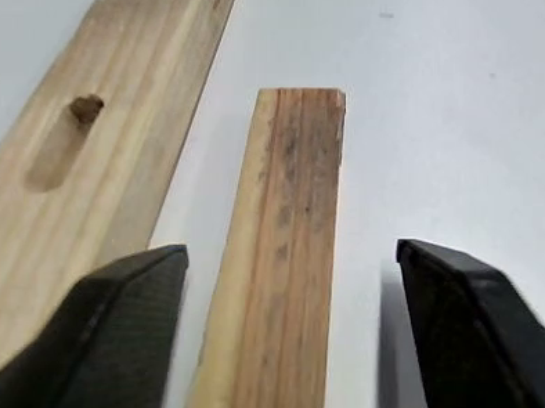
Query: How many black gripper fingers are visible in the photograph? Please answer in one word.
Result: Two
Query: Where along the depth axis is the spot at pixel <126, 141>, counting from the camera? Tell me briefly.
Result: Close to 11.4 cm.
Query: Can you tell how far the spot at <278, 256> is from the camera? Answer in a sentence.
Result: Its depth is about 9.7 cm.
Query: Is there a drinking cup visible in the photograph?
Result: No, there is no drinking cup visible in the photograph.
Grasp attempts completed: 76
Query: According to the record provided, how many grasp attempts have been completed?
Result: A total of 76 grasp attempts have been completed.
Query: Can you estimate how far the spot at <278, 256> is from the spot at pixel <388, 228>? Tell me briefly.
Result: Estimated: 3.6 cm.
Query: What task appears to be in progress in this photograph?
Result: Picking up a wooden piece
